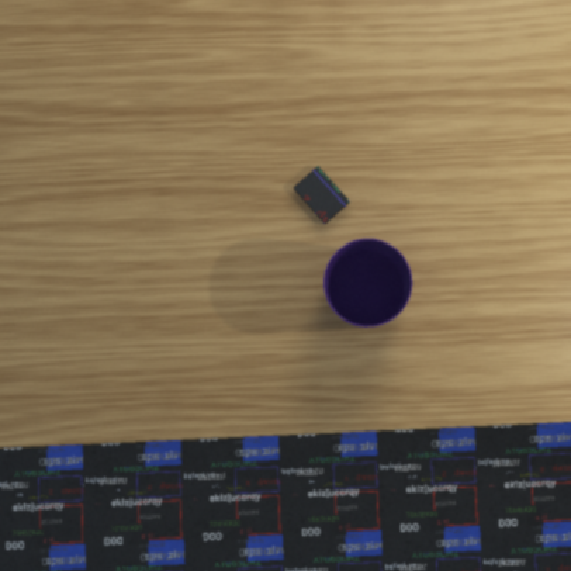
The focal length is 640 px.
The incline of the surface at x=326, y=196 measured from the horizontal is 0°.
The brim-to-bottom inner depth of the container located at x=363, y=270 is 7cm.
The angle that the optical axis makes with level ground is 82°.
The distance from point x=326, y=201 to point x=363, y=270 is 9cm.
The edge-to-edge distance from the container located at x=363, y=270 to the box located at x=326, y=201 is 4cm.
